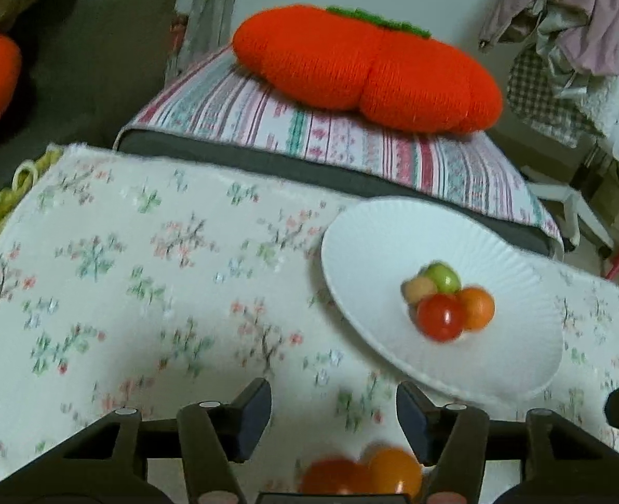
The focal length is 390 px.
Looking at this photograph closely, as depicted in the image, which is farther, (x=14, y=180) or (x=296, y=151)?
(x=296, y=151)

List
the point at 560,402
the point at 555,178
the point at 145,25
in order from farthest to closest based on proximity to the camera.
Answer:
the point at 555,178 → the point at 145,25 → the point at 560,402

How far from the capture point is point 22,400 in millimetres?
171

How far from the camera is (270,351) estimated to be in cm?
24.6

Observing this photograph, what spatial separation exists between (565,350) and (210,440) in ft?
1.218

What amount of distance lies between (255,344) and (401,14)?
5.831 feet

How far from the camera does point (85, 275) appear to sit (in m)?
0.250

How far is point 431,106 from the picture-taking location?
0.383 metres

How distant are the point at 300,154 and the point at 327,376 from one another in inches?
9.23

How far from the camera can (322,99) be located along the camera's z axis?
0.403 m

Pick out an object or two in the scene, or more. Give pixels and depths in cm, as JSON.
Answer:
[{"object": "green fruit", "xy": [443, 276], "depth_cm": 30.5}, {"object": "red tomato", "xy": [441, 317], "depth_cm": 26.7}, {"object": "striped cushion", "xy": [292, 126], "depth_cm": 40.4}, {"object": "flowered tablecloth", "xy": [147, 266], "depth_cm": 27.4}, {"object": "white ribbed plate", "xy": [387, 235], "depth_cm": 33.4}, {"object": "big orange knitted pillow", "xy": [366, 68], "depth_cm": 37.2}]

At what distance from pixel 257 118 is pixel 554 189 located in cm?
134.4

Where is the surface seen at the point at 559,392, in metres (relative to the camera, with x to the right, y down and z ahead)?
(0.220, 0.118, 0.274)

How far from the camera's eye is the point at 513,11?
0.862 m

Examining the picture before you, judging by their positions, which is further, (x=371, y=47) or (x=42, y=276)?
(x=371, y=47)

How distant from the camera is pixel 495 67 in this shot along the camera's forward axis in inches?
61.52

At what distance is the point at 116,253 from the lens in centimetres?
27.3

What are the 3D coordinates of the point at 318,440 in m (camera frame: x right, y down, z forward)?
(0.004, 0.108, 0.205)
